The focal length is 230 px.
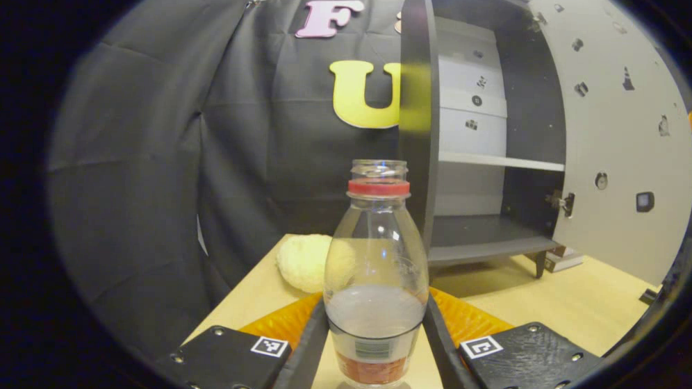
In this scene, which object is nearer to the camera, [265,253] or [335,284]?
[335,284]

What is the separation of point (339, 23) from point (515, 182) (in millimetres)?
999

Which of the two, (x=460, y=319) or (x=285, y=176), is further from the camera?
(x=285, y=176)

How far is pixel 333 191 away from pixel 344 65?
0.539 metres

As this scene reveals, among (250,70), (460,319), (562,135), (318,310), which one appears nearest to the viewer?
(460,319)

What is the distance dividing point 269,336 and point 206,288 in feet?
2.835

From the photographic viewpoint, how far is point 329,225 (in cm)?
79.5

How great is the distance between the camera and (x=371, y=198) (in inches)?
3.90

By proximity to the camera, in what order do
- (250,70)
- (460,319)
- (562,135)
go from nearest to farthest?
(460,319) → (562,135) → (250,70)

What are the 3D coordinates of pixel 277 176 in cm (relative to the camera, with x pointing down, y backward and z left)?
(-7.1, -75.3, 24.3)

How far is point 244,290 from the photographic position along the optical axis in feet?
1.434

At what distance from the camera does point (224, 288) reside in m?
0.766

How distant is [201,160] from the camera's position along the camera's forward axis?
691 millimetres

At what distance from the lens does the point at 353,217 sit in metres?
0.106

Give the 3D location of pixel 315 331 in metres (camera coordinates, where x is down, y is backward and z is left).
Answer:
(0.082, -0.096, 0.019)

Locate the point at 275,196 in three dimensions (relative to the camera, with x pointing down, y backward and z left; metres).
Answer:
(0.009, -0.766, 0.253)

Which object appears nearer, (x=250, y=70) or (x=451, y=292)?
(x=451, y=292)

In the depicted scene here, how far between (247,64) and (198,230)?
0.751 m

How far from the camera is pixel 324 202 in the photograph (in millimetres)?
774

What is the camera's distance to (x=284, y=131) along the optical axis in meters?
0.723

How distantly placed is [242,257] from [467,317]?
87.0cm

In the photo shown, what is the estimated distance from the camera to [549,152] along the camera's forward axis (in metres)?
0.375

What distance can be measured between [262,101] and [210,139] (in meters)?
0.252
